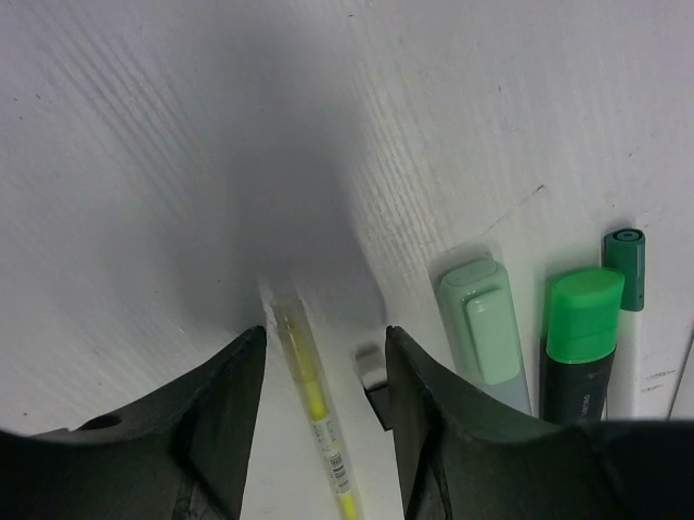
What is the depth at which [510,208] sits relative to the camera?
14.3 centimetres

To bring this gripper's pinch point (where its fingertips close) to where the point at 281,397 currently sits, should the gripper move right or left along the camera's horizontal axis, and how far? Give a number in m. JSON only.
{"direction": "left", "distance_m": 0.020}

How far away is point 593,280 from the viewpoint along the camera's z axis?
0.493 feet

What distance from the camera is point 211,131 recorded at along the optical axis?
4.65 inches

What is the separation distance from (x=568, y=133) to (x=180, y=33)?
118mm

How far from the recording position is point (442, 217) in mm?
141

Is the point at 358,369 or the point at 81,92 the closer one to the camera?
the point at 81,92

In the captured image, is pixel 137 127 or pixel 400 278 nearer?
pixel 137 127

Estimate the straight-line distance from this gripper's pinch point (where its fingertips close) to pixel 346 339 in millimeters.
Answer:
11

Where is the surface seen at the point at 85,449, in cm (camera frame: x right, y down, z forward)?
(-2.9, 2.0, 4.5)

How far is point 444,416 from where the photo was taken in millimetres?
75

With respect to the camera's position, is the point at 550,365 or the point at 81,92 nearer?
the point at 81,92

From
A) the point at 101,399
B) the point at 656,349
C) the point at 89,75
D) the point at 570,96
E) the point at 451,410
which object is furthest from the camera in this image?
the point at 656,349

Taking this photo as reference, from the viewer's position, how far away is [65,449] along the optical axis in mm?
40

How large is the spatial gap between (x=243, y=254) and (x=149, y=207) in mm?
31

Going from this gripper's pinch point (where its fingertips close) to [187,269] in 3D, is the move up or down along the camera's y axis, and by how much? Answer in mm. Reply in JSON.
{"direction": "up", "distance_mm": 23}

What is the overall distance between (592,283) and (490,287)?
41 mm

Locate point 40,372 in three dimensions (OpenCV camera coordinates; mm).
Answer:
(-108, 37, 144)

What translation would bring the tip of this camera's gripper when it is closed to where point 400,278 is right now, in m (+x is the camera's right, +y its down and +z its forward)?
(0.025, -0.019, 0.001)

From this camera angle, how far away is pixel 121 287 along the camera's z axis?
0.134 m

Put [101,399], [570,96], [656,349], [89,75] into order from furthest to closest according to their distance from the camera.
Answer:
[656,349] > [101,399] > [570,96] > [89,75]

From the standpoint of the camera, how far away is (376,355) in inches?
6.37

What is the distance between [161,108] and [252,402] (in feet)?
0.284

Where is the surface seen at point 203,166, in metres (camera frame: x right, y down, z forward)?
(-0.044, -0.028, 0.122)

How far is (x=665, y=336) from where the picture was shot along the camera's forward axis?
0.600 feet

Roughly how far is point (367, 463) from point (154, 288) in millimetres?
120

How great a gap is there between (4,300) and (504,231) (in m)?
0.164
